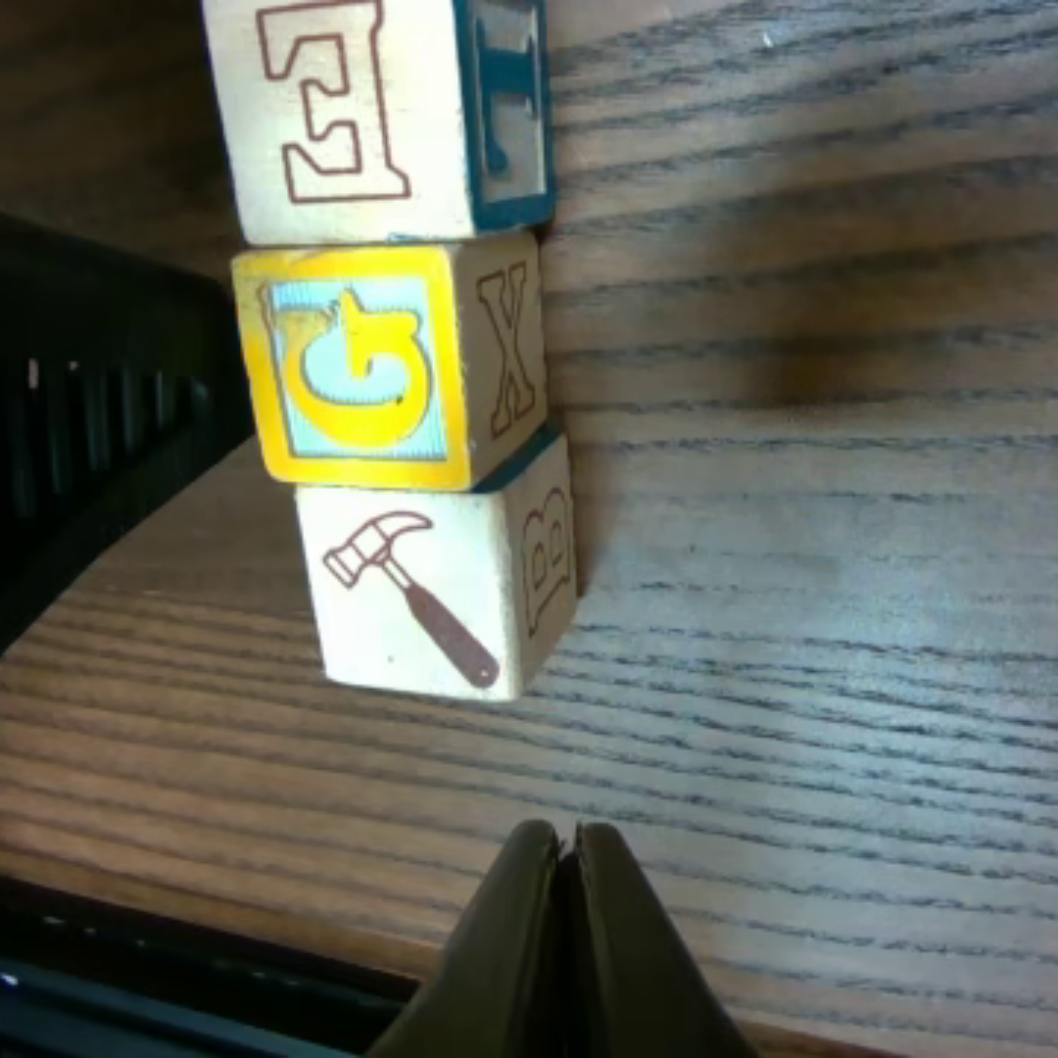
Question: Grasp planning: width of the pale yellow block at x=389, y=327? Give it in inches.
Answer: 1.5 inches.

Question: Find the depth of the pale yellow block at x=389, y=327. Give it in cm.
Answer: 11.3 centimetres.

